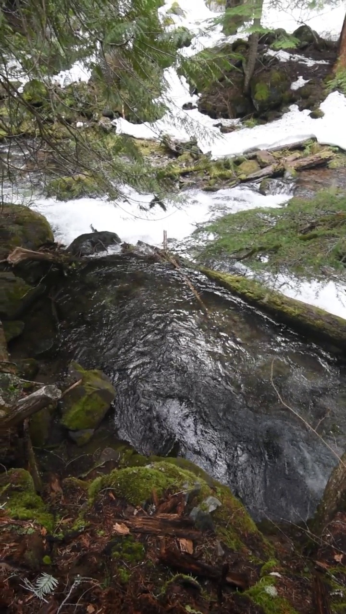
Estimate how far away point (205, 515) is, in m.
2.609
